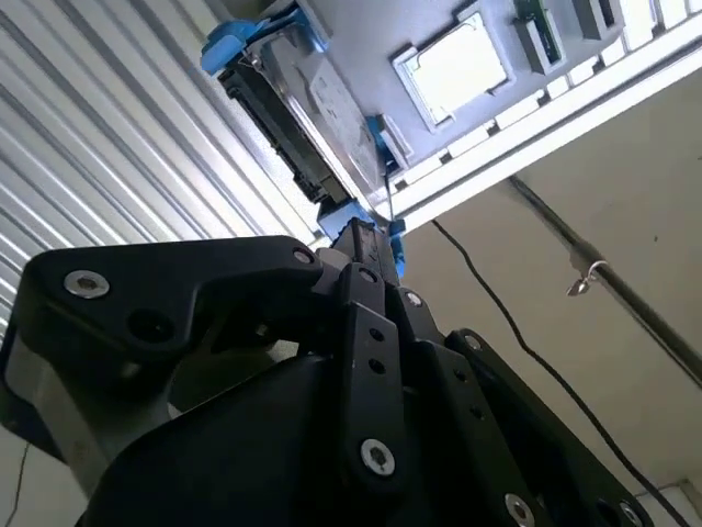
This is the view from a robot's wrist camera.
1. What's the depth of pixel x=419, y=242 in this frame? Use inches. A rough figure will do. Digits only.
51
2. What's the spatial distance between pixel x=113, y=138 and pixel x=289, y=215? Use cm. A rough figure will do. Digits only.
15
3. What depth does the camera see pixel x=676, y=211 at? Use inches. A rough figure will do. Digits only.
48
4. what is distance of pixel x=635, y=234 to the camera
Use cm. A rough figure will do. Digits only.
127
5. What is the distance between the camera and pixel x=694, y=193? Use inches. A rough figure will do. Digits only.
47
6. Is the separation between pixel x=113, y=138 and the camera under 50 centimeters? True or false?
true
